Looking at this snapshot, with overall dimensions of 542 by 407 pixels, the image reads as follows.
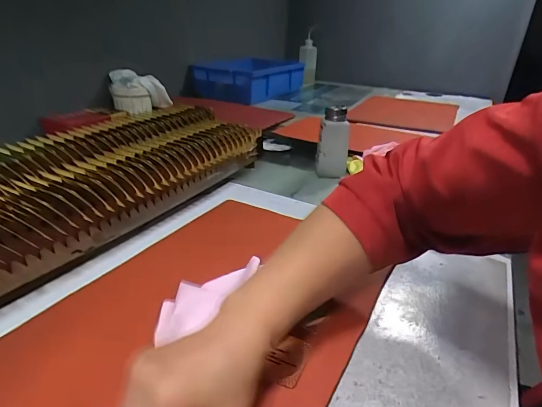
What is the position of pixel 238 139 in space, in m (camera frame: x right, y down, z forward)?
(-0.054, -0.105, 0.598)

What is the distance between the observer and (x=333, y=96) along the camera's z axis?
133.2 cm

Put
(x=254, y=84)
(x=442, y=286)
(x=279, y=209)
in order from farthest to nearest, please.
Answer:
(x=254, y=84)
(x=279, y=209)
(x=442, y=286)

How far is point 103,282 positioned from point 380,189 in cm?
29.4

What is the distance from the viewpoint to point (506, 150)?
23.4cm

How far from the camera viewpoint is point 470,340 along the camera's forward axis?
0.339 m

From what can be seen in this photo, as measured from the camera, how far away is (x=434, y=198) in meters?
0.277

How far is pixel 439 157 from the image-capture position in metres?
0.276

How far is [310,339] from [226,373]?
12.4 cm

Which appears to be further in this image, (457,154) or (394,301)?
(394,301)

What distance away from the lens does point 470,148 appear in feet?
0.844

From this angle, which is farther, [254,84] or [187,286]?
[254,84]

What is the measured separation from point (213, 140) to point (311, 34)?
1.162m

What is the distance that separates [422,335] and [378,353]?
0.052m

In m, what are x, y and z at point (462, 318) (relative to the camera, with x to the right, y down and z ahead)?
(0.190, 0.113, 0.363)

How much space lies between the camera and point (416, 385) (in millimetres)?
293

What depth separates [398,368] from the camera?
30.7 cm

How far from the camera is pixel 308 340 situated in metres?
0.321

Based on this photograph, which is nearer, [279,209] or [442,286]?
[442,286]

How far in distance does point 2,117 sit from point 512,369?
1.182m

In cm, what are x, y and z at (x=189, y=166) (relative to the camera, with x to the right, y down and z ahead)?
(-11.1, -5.0, 49.9)

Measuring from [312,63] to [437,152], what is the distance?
4.819 ft

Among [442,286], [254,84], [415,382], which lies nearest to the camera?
[415,382]
